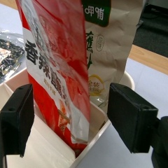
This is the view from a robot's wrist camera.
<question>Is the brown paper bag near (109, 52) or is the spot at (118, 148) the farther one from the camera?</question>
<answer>The spot at (118, 148)</answer>
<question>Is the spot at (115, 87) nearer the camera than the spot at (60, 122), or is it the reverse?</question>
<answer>The spot at (115, 87)</answer>
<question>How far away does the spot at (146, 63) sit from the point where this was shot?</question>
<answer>34.4 cm</answer>
